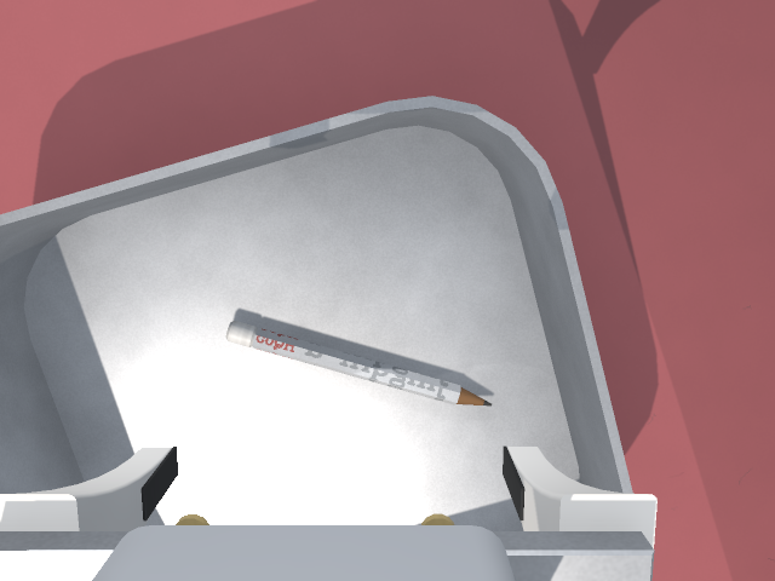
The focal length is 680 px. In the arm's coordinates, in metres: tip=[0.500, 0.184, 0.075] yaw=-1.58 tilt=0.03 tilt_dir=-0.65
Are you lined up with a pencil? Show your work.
Pencil: pixel (350, 364)
Spot straight below the gripper: (356, 336)
Gap right in the image ≈ -0.002 m
Gap up in the image ≈ -0.009 m
Image right, in the arm's axes = (cos(yaw), sin(yaw)) = (cos(-1.58), sin(-1.58)) = (-0.009, -1.000)
Image up, in the arm's axes = (-sin(yaw), cos(yaw)) = (1.000, -0.009)
Move = gap right · image right + gap up · image up = -0.002 · (-0.009, -1.000) + (-0.009) · (1.000, -0.009) = (-0.009, 0.002) m
Goal = tip + move = (0.500, 0.184) + (-0.009, 0.002) = (0.491, 0.186) m
Length of the move = √((-0.009)² + 0.002²) = 0.009 m
Lined up (within 0.02 m)? 0.009 < 0.02, so yes
